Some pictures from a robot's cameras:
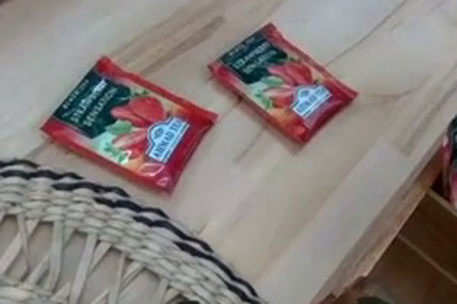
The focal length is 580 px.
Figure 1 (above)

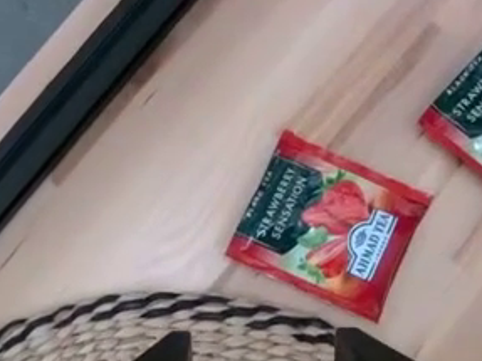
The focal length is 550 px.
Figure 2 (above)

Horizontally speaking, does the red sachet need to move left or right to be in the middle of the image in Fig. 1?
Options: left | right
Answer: right
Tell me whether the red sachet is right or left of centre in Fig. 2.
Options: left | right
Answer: right
